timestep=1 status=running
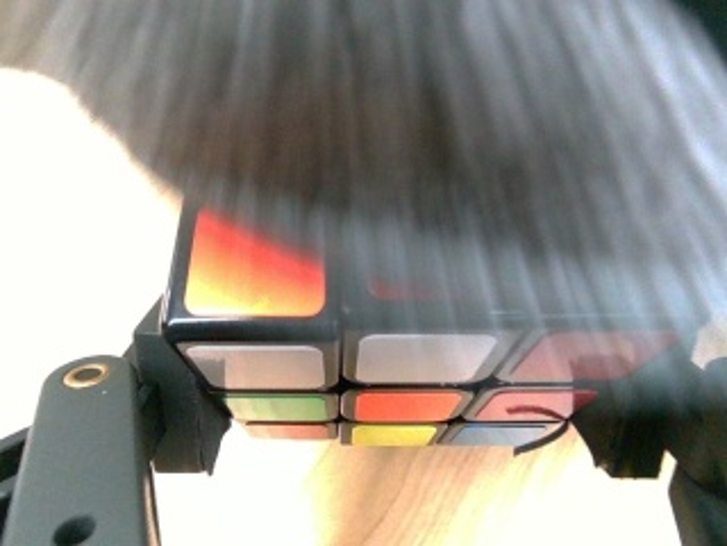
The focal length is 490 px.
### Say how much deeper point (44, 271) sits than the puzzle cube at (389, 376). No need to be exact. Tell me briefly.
Roughly 4 inches farther from the camera.

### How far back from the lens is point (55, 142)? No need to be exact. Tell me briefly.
Maybe 8 inches.

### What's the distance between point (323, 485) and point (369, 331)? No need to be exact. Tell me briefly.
The distance is about 3 inches.

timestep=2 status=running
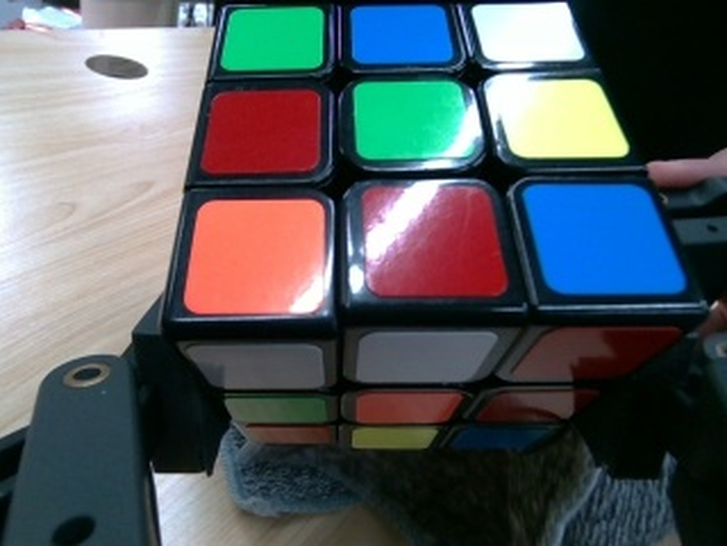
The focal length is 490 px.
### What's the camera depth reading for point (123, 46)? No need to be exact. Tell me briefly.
Close to 17 inches.

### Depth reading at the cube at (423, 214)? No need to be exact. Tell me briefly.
About 3 inches.

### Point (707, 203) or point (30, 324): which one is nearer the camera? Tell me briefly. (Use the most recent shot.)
That's point (707, 203).

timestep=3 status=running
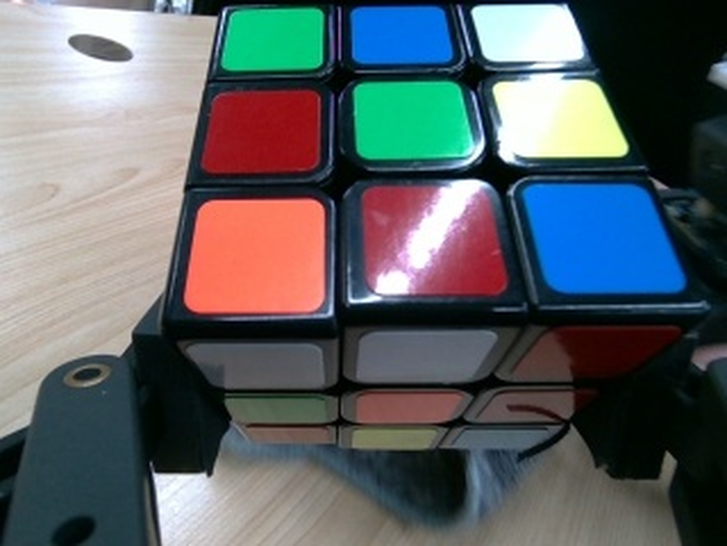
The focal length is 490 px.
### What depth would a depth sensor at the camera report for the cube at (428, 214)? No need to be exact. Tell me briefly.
Somewhere near 3 inches.

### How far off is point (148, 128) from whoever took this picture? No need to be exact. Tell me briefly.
Roughly 13 inches.

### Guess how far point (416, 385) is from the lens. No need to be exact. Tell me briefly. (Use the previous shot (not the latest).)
Around 3 inches.

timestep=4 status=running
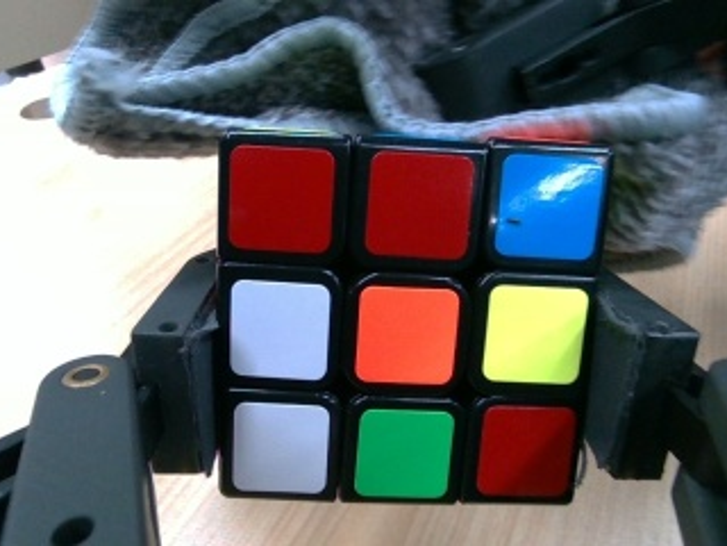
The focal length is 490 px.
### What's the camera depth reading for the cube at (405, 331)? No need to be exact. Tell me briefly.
Approximately 3 inches.

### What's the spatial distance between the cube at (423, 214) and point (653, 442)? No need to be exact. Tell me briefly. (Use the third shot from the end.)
About 2 inches, straight-line.

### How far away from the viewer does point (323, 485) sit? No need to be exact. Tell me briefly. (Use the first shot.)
Approximately 5 inches.

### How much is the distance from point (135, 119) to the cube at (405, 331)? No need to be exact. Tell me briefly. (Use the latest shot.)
They're about 3 inches apart.

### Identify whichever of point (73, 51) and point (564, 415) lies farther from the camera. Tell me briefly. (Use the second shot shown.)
Point (73, 51) is deeper.

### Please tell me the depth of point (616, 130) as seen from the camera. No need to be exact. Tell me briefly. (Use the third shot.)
Somewhere near 3 inches.

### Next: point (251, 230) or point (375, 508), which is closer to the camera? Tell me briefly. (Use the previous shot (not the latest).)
That would be point (251, 230).

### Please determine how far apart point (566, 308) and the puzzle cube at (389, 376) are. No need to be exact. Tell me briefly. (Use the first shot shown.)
That's roughly 1 inch.

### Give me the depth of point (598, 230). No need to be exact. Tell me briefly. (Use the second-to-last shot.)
Roughly 3 inches from the viewpoint.

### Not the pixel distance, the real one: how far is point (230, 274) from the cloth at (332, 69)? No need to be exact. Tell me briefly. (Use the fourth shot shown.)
Somewhere around 2 inches.

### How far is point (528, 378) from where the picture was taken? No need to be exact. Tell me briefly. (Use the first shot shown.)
3 inches or so.

